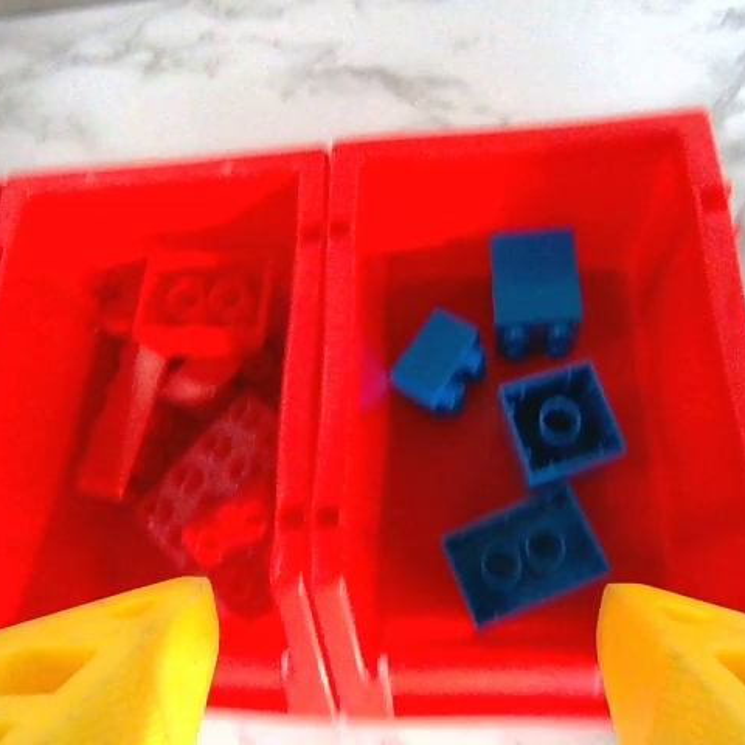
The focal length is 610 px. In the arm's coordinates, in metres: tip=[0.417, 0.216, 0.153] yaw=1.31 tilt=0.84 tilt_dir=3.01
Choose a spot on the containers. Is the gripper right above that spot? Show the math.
Containers: pixel (323, 388)
Where the gripper would land: (466, 625)
Error right in the picture ≈ -0.033 m
Error up in the picture ≈ 0.061 m
Picture right, in the arm's axes = (cos(yaw), sin(yaw)) = (cos(1.31), sin(1.31)) = (0.258, 0.966)
Picture up, in the arm's axes = (-sin(yaw), cos(yaw)) = (-0.966, 0.258)
Move = error right × picture right + error up × picture up = -0.033 × (0.258, 0.966) + 0.061 × (-0.966, 0.258) = (-0.067, -0.016) m
New position = tip + move = (0.417, 0.216) + (-0.067, -0.016) = (0.350, 0.200) m
Distance to move = √((-0.067)² + (-0.016)²) = 0.069 m
Lined up (within 0.02 m)? 0.069 ≥ 0.02, so no
